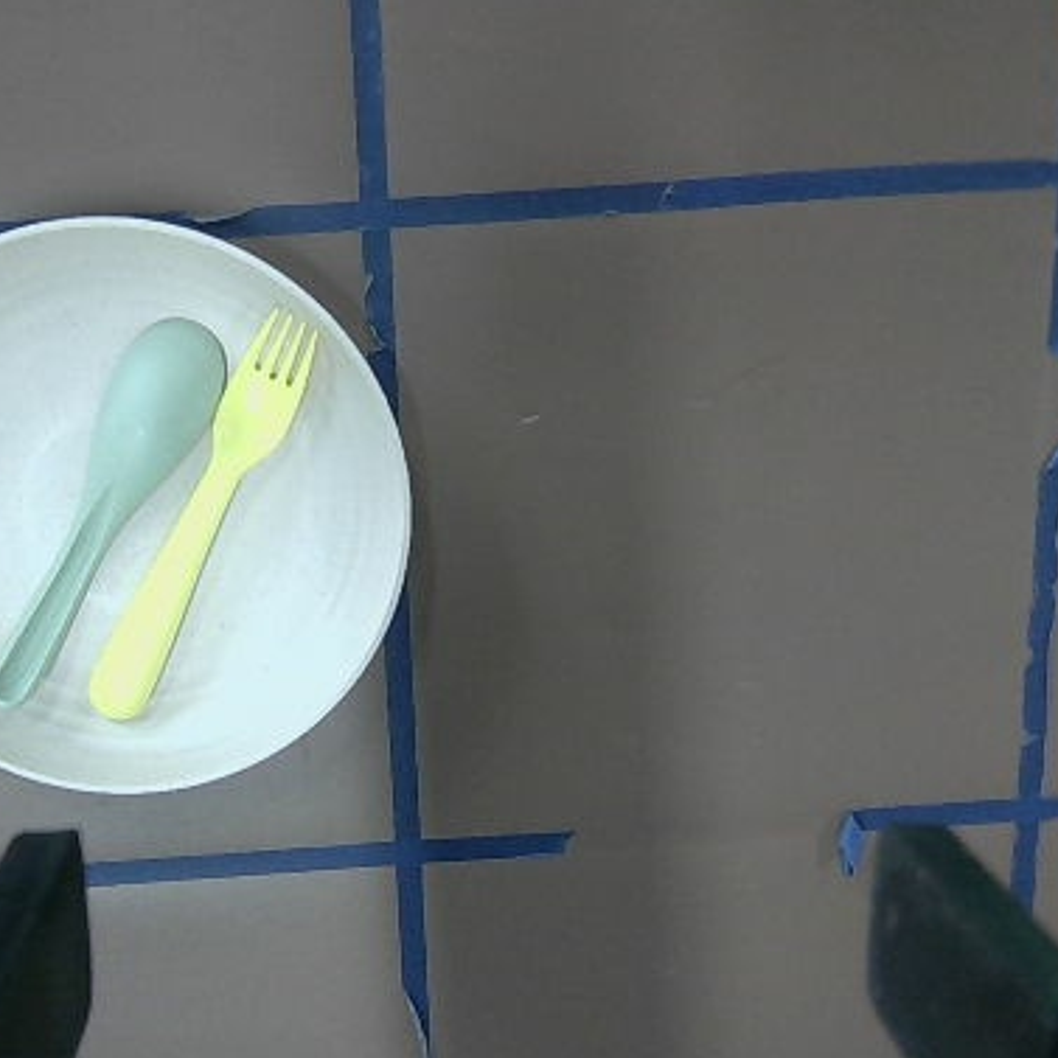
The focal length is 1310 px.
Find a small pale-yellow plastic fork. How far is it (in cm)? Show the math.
Pixel: (262, 399)
Endpoints: (113, 716), (299, 320)
Span in pixels = √((299 − 113)² + (716 − 320)²) = 438 px
Real span ≈ 15.6 cm
Distance from the camera = focal length × real span / span in pixels = 1310 × 15.6 / 438 = 46.7 cm
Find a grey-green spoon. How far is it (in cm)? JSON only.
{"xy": [164, 394], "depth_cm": 44.7}
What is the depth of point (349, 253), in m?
0.452
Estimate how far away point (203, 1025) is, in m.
0.519
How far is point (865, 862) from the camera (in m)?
0.509
